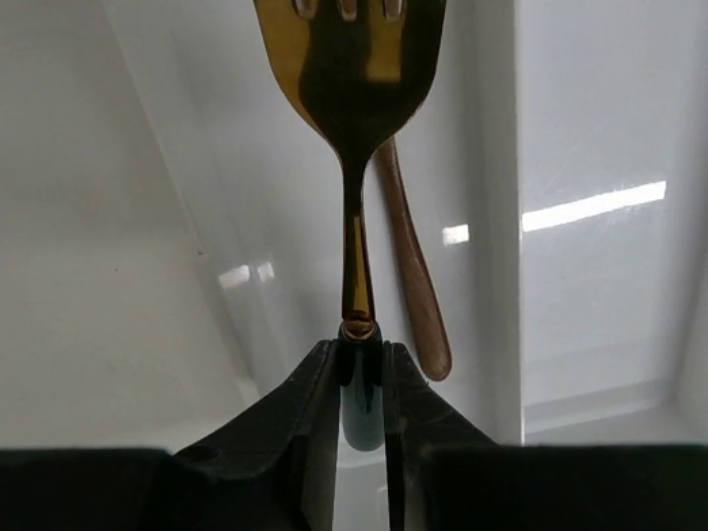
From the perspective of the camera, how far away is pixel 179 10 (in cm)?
13.2

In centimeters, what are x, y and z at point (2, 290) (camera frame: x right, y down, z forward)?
(-11.2, 0.8, 17.3)

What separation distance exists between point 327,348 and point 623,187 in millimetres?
107

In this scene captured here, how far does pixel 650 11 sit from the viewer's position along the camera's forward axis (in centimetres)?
13.9

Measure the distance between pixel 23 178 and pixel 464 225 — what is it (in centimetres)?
12.9

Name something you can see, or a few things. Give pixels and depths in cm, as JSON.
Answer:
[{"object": "gold-headed fork", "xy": [350, 84], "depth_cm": 10.1}]

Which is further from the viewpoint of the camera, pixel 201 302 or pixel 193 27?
pixel 201 302

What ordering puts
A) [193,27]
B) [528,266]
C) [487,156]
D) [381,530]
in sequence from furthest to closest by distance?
[381,530], [528,266], [487,156], [193,27]

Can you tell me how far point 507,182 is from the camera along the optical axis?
16.0 cm

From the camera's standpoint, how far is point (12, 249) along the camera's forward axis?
16.6cm

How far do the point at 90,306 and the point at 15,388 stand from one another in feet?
0.160

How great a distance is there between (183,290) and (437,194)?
8.8 cm

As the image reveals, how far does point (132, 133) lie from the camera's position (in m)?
0.150

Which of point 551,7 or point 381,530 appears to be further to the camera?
point 381,530

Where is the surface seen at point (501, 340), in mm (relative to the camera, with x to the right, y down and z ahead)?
(53, 27, 188)

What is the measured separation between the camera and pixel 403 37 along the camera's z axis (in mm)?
97

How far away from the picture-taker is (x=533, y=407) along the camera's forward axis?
0.701 ft

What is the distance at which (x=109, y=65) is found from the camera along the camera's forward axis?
14.1 cm
